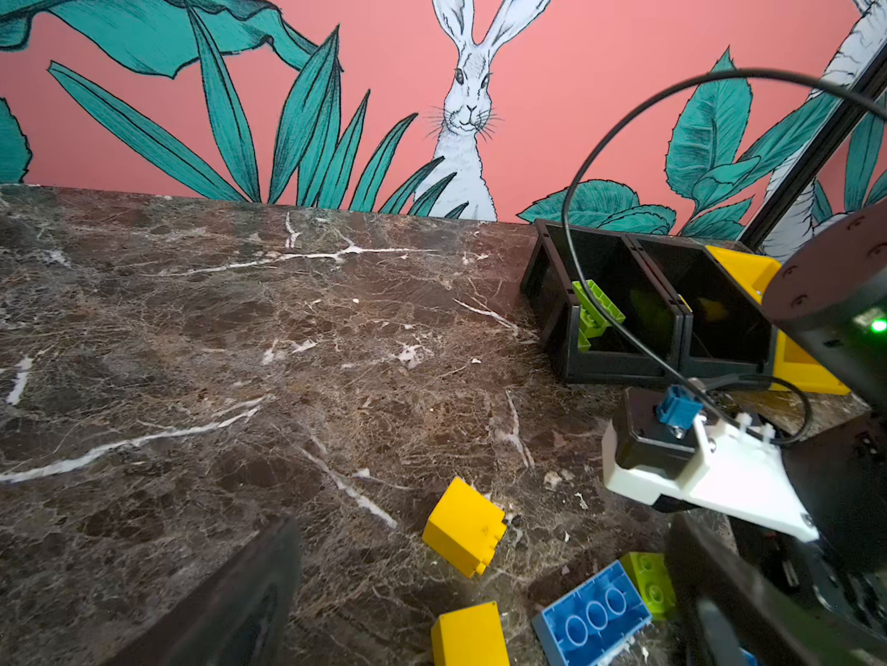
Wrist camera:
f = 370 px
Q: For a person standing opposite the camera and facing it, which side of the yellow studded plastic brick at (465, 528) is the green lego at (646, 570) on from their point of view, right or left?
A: left
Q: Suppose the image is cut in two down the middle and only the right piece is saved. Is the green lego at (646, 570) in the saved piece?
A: yes
